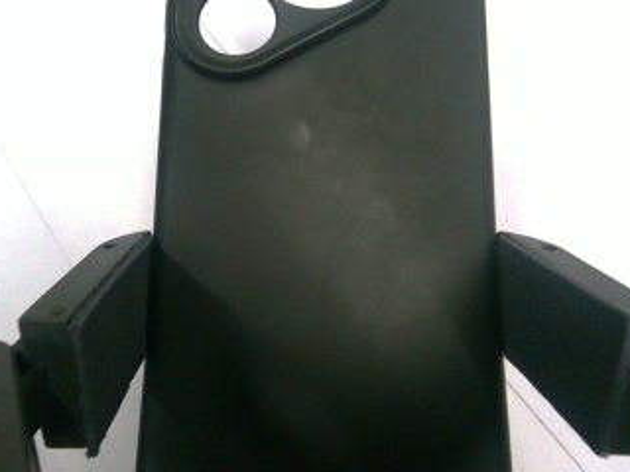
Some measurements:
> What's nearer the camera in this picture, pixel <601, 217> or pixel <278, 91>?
pixel <278, 91>
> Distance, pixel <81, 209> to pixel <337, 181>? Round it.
about 4 inches
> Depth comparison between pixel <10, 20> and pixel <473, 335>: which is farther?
pixel <10, 20>
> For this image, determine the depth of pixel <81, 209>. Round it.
about 6 inches
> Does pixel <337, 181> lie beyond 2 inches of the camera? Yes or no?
yes
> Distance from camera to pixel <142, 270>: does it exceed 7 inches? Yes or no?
no
